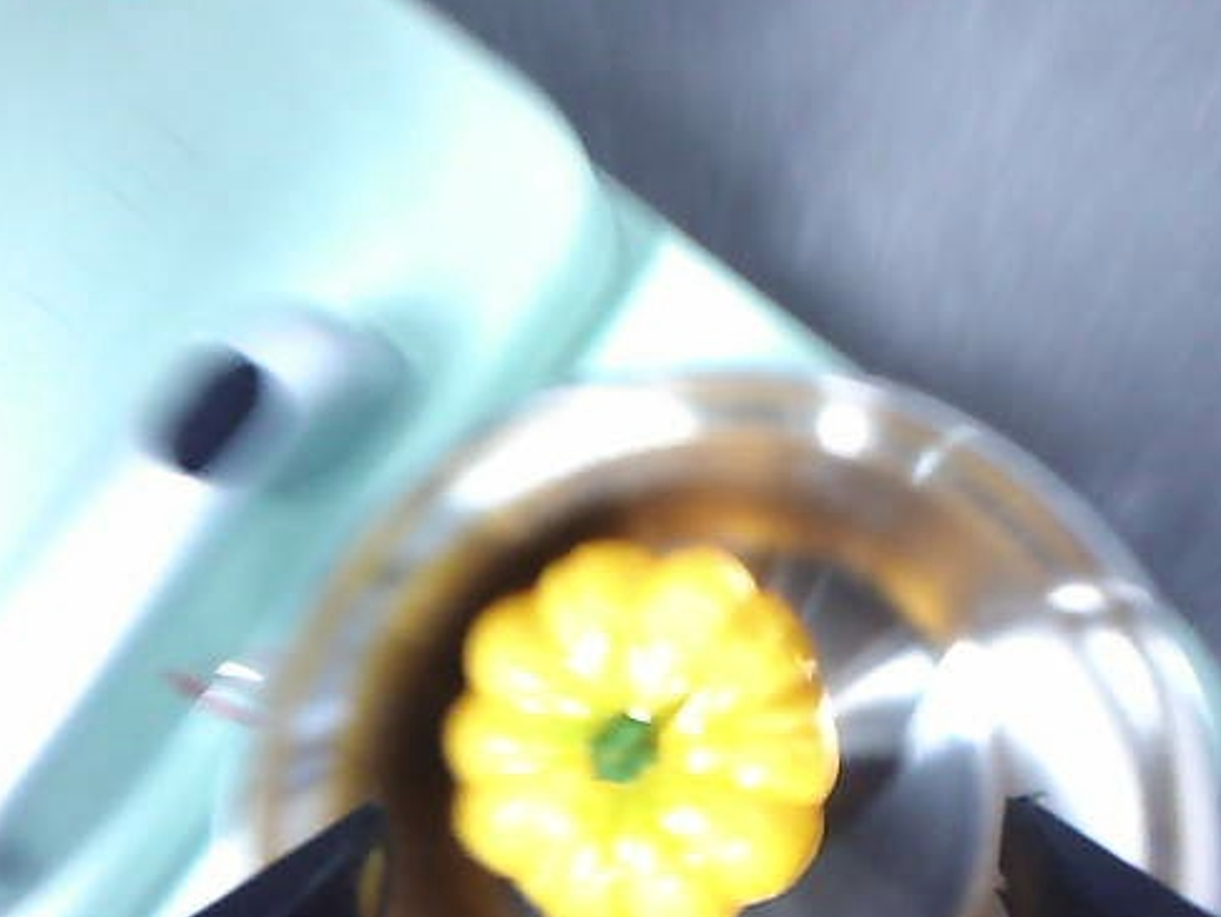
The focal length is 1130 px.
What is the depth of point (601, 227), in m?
0.24
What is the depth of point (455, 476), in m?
0.18
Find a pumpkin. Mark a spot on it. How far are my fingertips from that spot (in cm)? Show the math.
Where the fingertips would meet: pixel (699, 841), depth ~ 12.3 cm
Pumpkin: pixel (639, 770), depth ~ 21.1 cm
Forward = object depth - fingertip depth = 21.1 - 12.3 = 8.8 cm
Right of the fingertips ~ -1.0 cm
Down from the fingertips ~ 0.8 cm
Total distance = sqrt(forward**2 + right**2 + down**2) = sqrt(8.8**2 + (-1.0)**2 + 0.8**2) = 8.9 cm
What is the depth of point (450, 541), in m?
0.19
